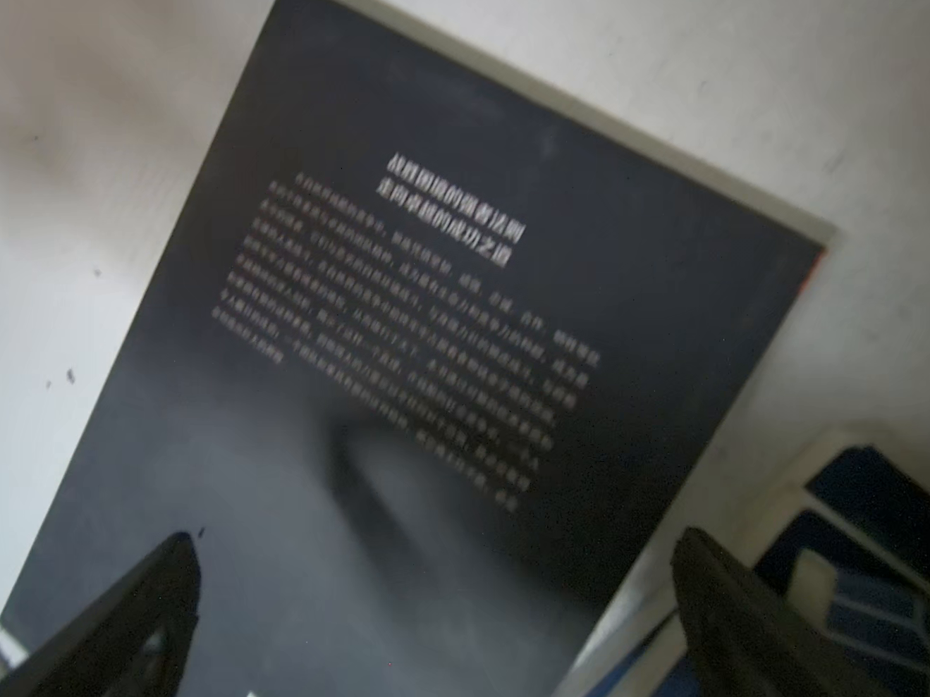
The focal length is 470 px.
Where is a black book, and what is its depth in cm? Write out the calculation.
Location: (472, 121)
Endpoints: (143, 297), (644, 545)
Span in the image = √((644 - 143)² + (545 - 297)²) = 559 px
Real span ≈ 15.3 cm
Depth = focal length × real span / span in the image = 470 × 15.3 / 559 = 12.9 cm
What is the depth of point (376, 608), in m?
0.126
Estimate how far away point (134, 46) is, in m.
0.161
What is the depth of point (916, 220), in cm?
10.7
